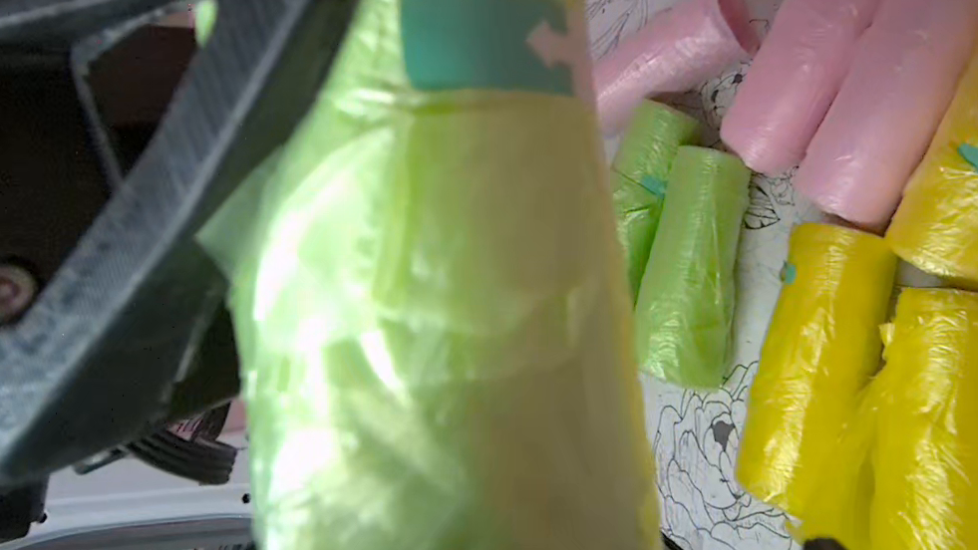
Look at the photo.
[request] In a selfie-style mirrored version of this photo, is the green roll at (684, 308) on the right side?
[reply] No
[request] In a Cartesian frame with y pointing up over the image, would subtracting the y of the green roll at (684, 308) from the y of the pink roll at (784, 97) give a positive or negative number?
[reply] Positive
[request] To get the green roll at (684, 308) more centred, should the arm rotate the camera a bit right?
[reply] Yes
